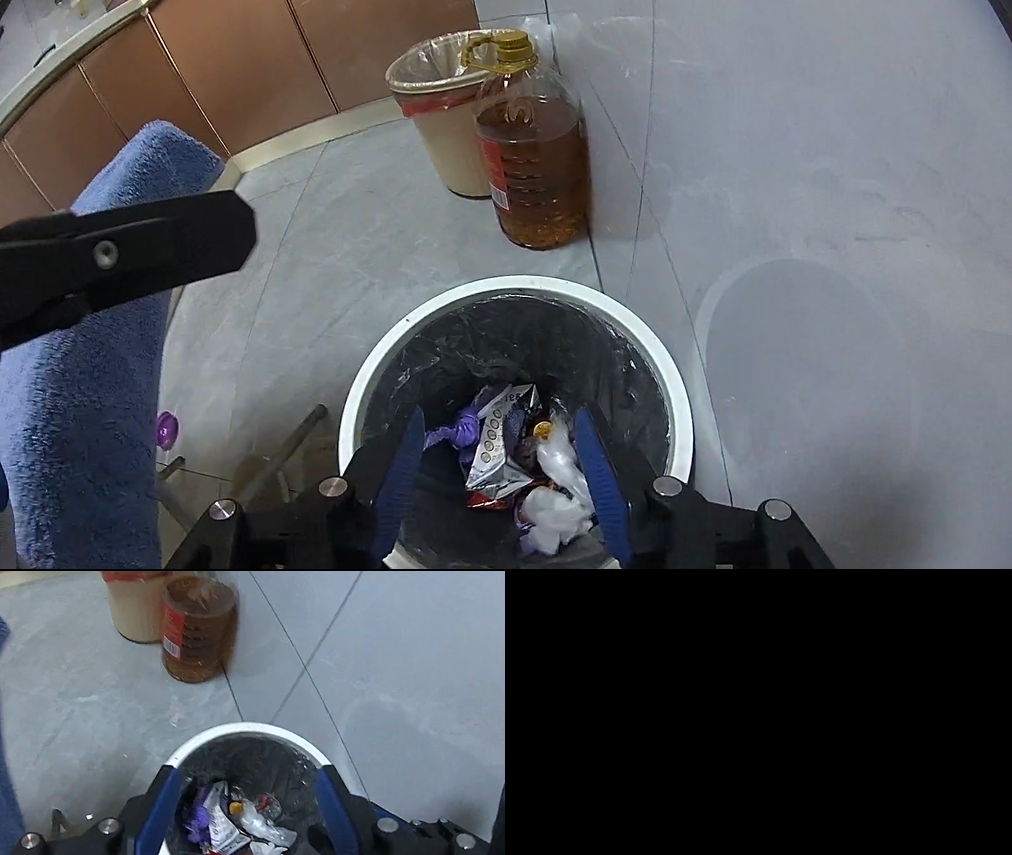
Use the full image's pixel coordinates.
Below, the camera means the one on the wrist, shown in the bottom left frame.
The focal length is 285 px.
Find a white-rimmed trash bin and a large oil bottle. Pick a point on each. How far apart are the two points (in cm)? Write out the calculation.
White-rimmed trash bin: at (248, 729), depth ≈ 36.7 cm
Large oil bottle: at (199, 629), depth ≈ 56.5 cm
Offset across the image ≈ 20.4 cm
Depth offset = 56.5 − 36.7 = 19.8 cm
Distance = √(offset across the image² + depth offset²) = √(20.4² + 19.8²) = 28.4 cm
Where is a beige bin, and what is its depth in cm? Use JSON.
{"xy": [132, 587], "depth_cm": 55.7}
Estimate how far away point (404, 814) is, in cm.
26.1
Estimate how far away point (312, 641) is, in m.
0.381
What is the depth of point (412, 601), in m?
0.220
